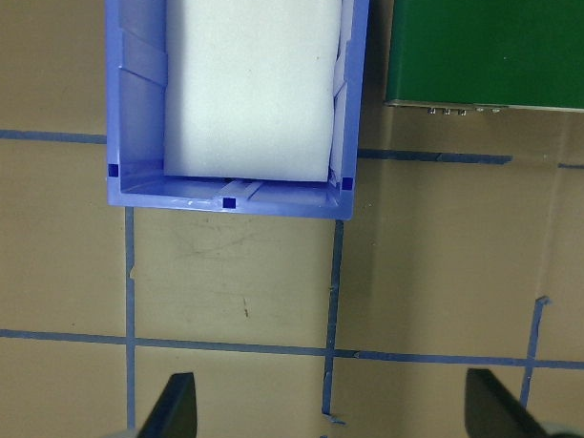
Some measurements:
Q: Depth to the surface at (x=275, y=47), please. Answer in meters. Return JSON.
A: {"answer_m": 0.440}
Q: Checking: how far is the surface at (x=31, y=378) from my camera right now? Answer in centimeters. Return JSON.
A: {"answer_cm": 55.6}
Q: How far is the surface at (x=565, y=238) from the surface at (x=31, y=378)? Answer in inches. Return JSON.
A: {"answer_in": 26.3}
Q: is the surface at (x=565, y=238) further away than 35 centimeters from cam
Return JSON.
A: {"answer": true}
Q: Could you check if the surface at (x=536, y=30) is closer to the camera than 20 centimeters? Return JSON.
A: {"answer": false}
